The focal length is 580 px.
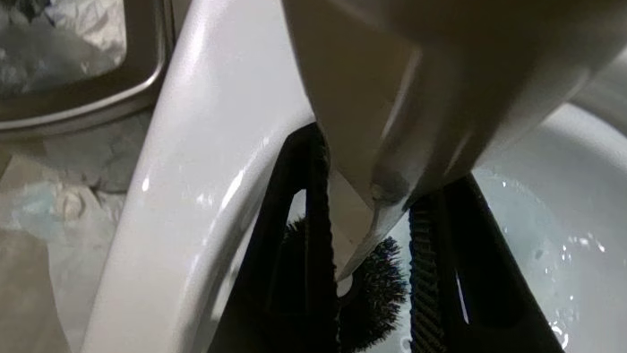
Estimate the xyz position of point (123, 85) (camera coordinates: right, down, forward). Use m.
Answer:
(-0.133, -0.063, 0.401)

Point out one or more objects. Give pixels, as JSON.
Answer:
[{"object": "toilet brush", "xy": [450, 4]}]

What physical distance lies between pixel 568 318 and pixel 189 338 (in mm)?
266

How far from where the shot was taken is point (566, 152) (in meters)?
0.349

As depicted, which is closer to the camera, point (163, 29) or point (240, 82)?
point (240, 82)

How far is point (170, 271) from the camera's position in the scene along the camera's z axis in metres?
0.263

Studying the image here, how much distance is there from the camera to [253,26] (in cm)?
28.0

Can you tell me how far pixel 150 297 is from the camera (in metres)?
0.260

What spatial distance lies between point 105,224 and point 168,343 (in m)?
0.459

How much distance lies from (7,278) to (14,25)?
13.91 inches

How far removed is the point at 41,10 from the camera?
522mm

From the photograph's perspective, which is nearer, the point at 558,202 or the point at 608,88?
the point at 608,88

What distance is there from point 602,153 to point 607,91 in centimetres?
4.7

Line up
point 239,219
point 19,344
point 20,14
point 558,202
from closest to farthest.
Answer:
1. point 239,219
2. point 558,202
3. point 20,14
4. point 19,344

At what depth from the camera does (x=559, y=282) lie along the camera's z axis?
1.321 ft

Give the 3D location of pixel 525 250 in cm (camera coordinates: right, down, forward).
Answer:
(15.6, 5.5, 42.5)

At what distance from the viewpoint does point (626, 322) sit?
358 mm

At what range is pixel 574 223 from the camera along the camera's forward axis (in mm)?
386
